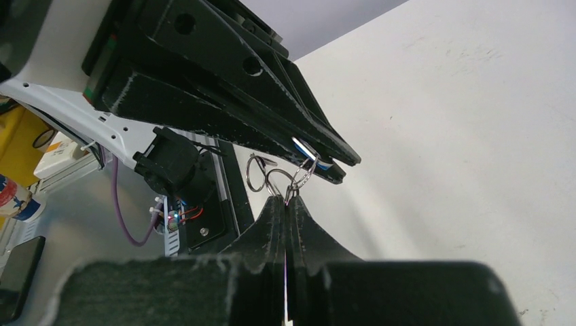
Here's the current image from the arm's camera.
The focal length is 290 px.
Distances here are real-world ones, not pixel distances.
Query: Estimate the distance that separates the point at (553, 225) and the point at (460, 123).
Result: 17.6 centimetres
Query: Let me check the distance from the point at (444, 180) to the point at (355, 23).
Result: 50.7 centimetres
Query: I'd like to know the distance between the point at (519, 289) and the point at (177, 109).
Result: 36.5 centimetres
